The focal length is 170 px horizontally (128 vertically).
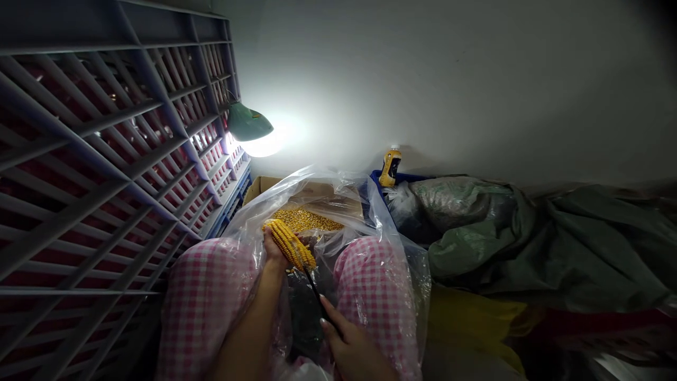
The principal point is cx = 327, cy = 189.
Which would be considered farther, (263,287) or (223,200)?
(223,200)

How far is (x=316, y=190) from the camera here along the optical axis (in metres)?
0.798

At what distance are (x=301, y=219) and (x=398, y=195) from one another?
0.452 metres

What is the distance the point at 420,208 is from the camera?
0.659 metres

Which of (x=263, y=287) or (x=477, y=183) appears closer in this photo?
(x=263, y=287)

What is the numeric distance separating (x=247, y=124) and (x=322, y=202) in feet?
1.750

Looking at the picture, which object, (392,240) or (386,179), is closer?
(392,240)

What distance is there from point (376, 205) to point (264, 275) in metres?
0.331

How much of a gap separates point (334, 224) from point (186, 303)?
0.625 metres

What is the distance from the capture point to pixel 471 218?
0.540m

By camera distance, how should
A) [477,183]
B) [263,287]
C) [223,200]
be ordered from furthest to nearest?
[477,183] > [223,200] > [263,287]

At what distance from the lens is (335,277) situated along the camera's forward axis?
390 mm

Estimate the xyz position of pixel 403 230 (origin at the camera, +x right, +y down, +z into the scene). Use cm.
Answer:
(32.9, 23.4, 72.1)

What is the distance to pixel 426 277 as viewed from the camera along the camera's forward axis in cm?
29.6

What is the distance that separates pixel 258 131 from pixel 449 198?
25.38 inches

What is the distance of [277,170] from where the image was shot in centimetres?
75.3

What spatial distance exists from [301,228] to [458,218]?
59.4 cm

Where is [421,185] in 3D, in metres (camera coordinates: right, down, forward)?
(0.396, -0.025, 0.694)

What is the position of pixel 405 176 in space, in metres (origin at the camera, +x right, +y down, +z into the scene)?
(0.387, -0.086, 0.816)

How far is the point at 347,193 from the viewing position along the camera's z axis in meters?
0.681

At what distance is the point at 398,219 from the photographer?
0.622 m

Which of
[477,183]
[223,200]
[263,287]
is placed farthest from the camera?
[477,183]

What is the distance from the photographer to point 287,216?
792 millimetres
